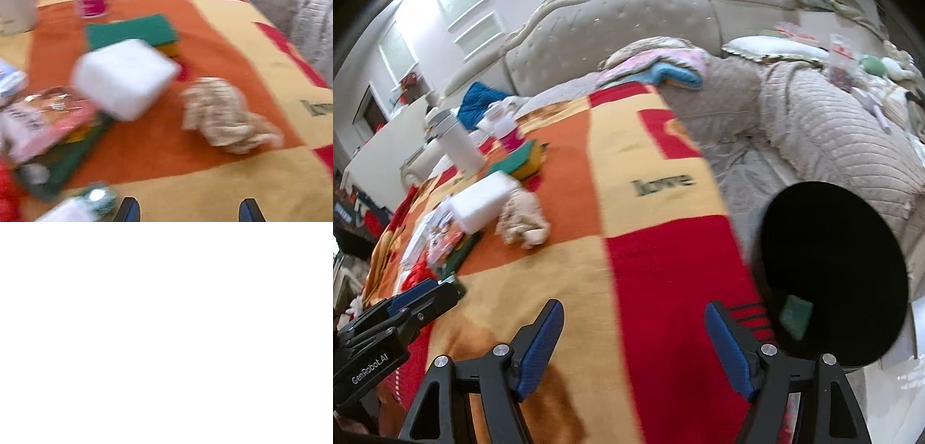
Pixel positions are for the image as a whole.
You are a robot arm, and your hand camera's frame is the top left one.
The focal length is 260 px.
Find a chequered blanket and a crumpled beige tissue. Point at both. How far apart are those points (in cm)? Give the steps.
Chequered blanket: pixel (205, 188), depth ≈ 19.3 cm
Crumpled beige tissue: pixel (228, 117), depth ≈ 20.0 cm
Difference in the image plane ≈ 5.8 cm
Depth difference = 20.0 - 19.3 = 0.7 cm
Total distance = sqrt(difference in the image plane^2 + depth difference^2) = sqrt(5.8^2 + 0.7^2) = 5.8 cm
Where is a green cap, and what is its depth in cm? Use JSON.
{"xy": [100, 198], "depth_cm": 15.2}
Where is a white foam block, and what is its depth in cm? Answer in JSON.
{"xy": [125, 79], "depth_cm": 17.7}
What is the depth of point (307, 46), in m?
1.024
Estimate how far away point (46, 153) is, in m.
0.177
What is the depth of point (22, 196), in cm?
16.4
